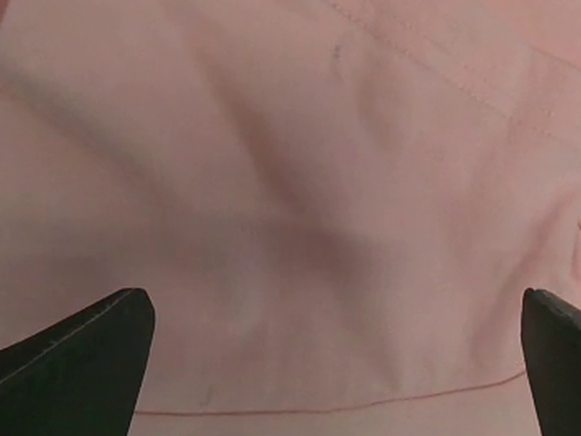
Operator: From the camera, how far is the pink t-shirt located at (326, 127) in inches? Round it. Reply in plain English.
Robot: From the lens, the pink t-shirt located at (326, 127) is about 8 inches away.
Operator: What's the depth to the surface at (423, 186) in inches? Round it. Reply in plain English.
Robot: The z-distance from the camera to the surface at (423, 186) is 8 inches.
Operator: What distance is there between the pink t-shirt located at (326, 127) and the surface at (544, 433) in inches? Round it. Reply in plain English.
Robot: The real-world distance between the pink t-shirt located at (326, 127) and the surface at (544, 433) is approximately 4 inches.
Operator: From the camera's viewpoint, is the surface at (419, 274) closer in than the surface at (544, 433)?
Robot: nope
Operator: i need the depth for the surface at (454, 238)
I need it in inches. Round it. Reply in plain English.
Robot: The distance from the camera to the surface at (454, 238) is 8 inches.
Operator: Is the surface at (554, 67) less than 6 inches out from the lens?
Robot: nope
